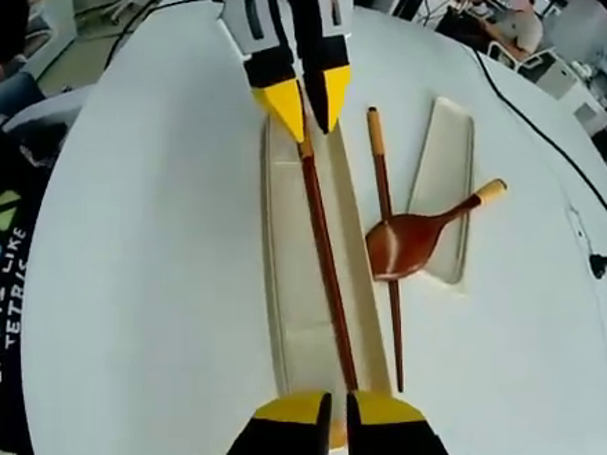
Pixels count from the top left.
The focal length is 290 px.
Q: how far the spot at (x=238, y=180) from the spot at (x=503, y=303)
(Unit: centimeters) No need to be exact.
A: Around 22 cm.
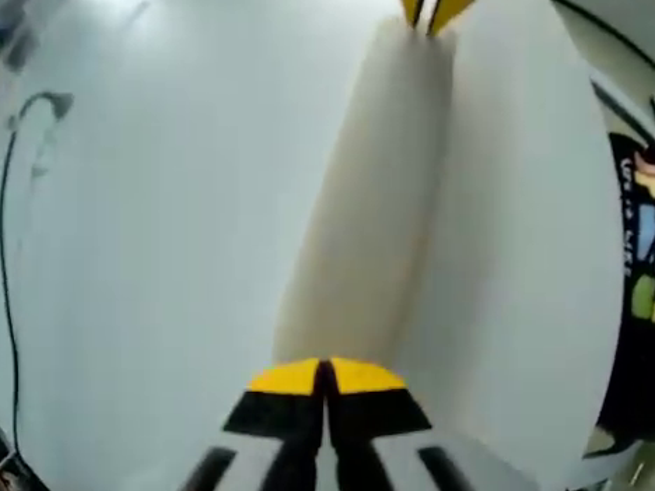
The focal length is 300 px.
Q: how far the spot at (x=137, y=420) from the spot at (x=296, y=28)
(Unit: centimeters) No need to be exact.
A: Around 34 cm.
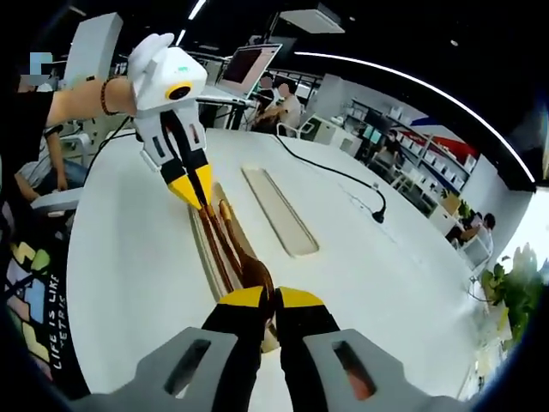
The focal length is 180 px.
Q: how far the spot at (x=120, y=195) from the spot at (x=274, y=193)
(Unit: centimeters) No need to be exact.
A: Around 27 cm.
